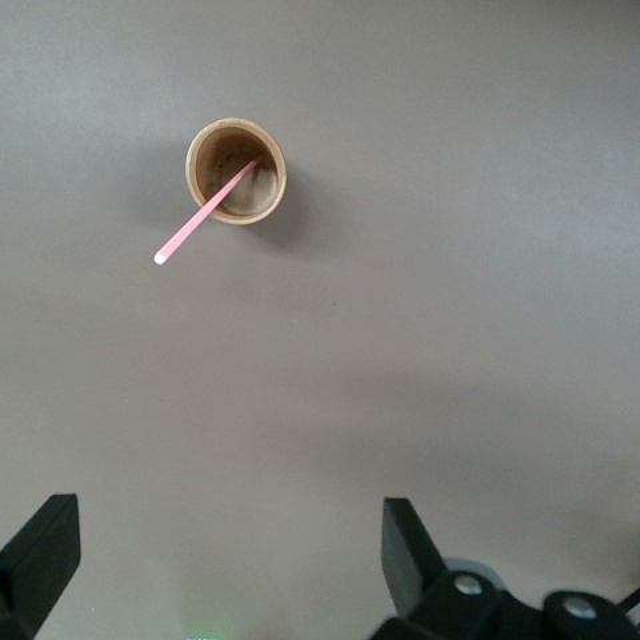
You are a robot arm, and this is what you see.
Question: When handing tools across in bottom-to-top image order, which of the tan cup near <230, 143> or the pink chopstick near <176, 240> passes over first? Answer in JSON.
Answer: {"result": "the pink chopstick"}

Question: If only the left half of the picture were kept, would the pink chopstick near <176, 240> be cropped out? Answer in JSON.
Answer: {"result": "no"}

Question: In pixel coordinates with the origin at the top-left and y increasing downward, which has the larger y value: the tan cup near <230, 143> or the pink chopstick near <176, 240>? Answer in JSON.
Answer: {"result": "the pink chopstick"}

